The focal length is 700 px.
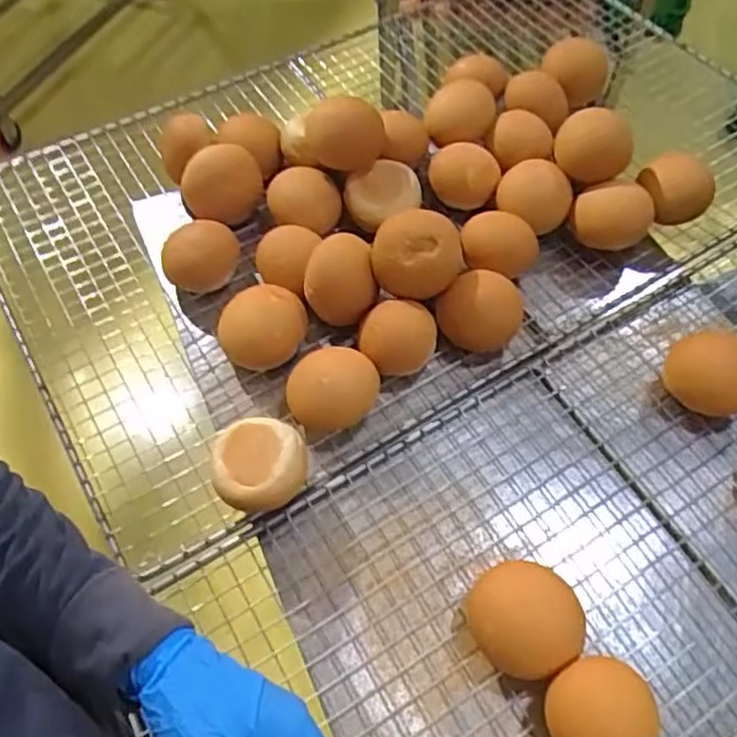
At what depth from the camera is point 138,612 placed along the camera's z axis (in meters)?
0.395

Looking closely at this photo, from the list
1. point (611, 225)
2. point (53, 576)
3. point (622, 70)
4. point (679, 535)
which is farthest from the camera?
point (622, 70)

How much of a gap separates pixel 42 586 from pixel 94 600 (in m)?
0.030

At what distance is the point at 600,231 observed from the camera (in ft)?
2.404

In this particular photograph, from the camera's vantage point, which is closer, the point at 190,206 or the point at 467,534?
the point at 467,534

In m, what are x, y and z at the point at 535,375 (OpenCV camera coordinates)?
(0.156, 0.006, 0.654)

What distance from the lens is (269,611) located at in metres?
0.546

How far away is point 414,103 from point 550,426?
0.444 meters

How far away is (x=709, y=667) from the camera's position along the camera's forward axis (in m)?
0.524

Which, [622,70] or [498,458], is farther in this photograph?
[622,70]

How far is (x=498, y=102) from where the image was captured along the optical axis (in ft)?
2.655

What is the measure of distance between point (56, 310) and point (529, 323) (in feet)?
1.540

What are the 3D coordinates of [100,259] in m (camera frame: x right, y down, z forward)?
(-0.282, -0.115, 0.737)

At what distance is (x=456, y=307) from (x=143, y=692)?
437 millimetres

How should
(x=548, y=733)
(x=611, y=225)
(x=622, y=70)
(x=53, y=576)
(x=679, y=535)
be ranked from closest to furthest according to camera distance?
(x=53, y=576) → (x=548, y=733) → (x=679, y=535) → (x=611, y=225) → (x=622, y=70)

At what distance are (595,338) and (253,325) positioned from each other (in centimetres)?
32.9

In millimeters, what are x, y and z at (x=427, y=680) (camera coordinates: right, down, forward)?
(44, 234, 526)

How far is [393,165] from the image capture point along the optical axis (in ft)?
2.375

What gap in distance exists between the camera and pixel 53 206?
2.582ft

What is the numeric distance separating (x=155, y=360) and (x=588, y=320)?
0.420 m

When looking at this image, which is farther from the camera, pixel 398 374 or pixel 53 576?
pixel 398 374

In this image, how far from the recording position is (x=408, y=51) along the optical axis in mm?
894

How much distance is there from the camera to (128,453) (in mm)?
615
